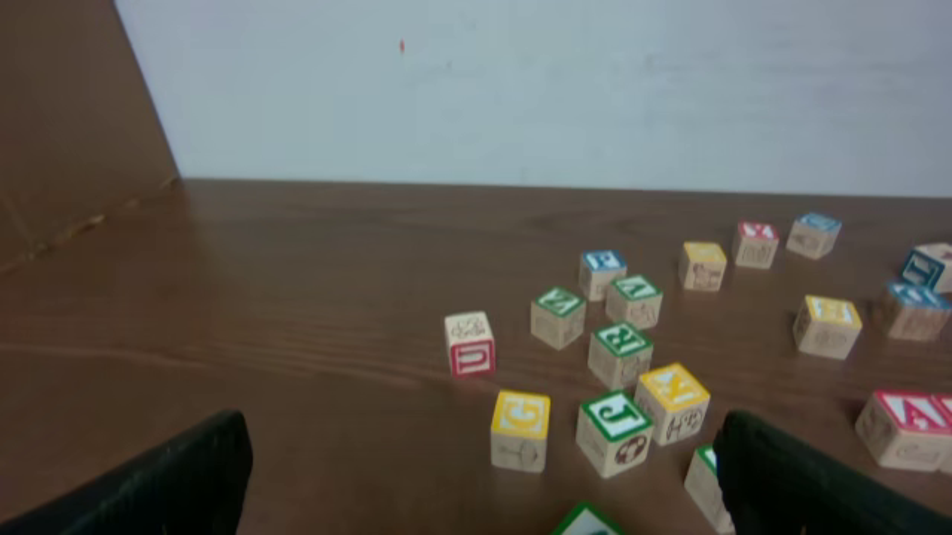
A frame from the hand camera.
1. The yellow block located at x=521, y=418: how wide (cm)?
2.8 cm
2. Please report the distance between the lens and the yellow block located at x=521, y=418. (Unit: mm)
263 mm
